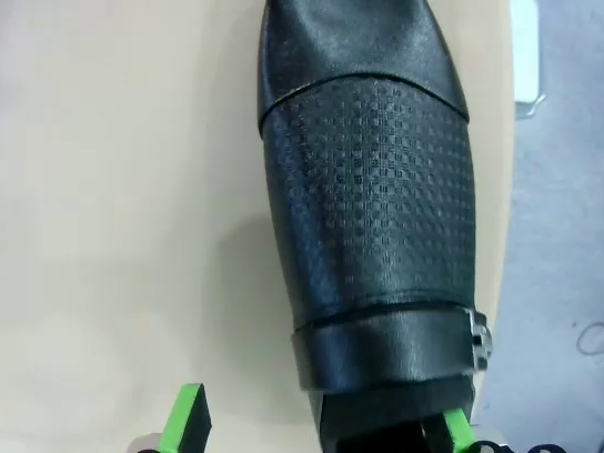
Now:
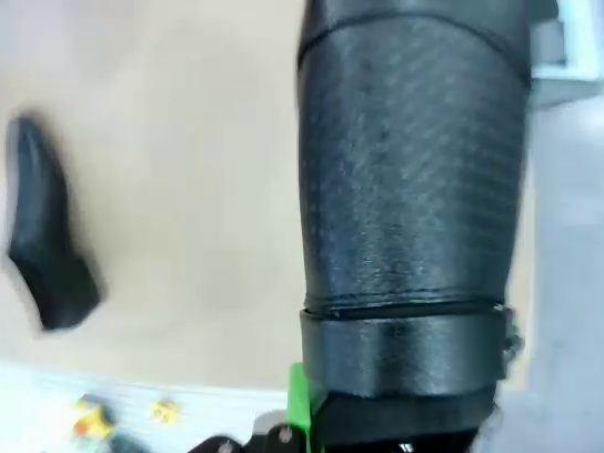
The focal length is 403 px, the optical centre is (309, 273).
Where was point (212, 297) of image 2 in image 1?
[73, 451]
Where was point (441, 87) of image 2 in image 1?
moved
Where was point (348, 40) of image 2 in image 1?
moved
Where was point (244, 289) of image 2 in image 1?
[109, 448]
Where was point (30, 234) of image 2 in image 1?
out of view
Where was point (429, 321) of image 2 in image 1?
moved
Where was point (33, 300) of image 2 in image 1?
out of view
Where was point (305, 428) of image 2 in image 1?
on the gripper
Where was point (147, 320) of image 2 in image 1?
out of view
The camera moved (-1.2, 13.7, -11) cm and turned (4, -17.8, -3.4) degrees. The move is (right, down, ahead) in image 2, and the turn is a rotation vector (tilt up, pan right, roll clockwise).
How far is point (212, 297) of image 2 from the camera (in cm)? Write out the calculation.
Same point in image 1: (73, 451)
Lens distortion: too large to triangulate
Estimated depth ~ 42.9 cm
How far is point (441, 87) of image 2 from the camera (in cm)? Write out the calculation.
Same point in image 1: it moved, so can't triangulate
Estimated depth ~ 8.5 cm
